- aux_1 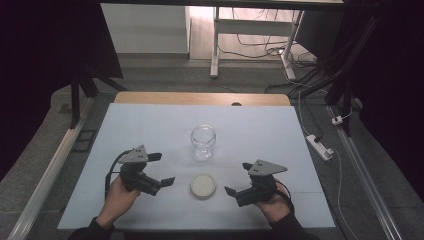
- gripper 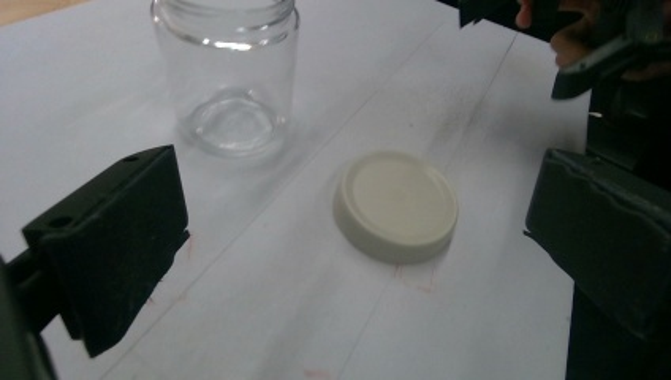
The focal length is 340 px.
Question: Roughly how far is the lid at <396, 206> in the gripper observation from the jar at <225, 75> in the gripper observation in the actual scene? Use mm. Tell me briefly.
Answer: About 132 millimetres.

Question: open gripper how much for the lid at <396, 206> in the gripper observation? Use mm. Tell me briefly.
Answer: Best guess: 79 millimetres.

